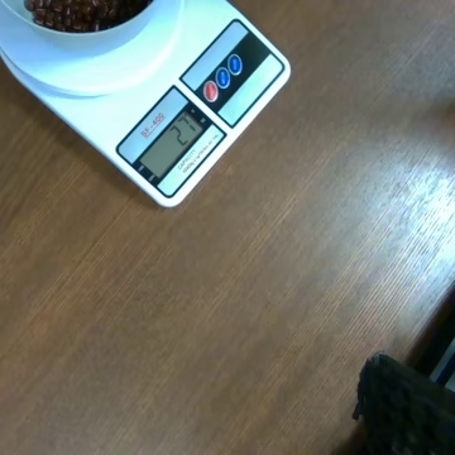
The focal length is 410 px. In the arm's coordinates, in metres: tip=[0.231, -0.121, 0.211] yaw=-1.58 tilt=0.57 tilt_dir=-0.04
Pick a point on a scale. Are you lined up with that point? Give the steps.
Scale: at (162, 89)
Spot straight below the gripper: (166, 304)
Gap right in the picture ≈ -0.006 m
Gap up in the picture ≈ 0.160 m
Picture right, in the arm's axes = (cos(yaw), sin(yaw)) = (cos(-1.58), sin(-1.58)) = (-0.009, -1.000)
Picture up, in the arm's axes = (-sin(yaw), cos(yaw)) = (1.000, -0.009)
Move = gap right * picture right + gap up * picture up = -0.006 * (-0.009, -1.000) + 0.160 * (1.000, -0.009) = (0.160, 0.005) m
Goal = tip + move = (0.231, -0.121) + (0.160, 0.005) = (0.391, -0.116) m
Length of the move = sqrt(0.160^2 + 0.005^2) = 0.160 m
Lined up (within 0.02 m)? 0.160 >= 0.02, so no
